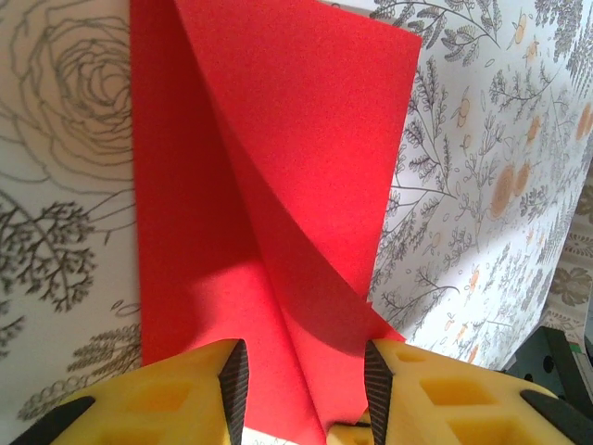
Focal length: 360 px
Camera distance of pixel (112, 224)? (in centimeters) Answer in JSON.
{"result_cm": 7.7}
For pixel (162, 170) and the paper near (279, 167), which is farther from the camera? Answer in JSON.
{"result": "paper near (279, 167)"}
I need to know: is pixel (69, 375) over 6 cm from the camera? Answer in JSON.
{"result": true}
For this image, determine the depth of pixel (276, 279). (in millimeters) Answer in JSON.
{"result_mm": 110}
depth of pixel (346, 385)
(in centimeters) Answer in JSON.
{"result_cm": 12.6}
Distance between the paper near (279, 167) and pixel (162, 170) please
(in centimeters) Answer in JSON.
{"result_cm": 3.5}
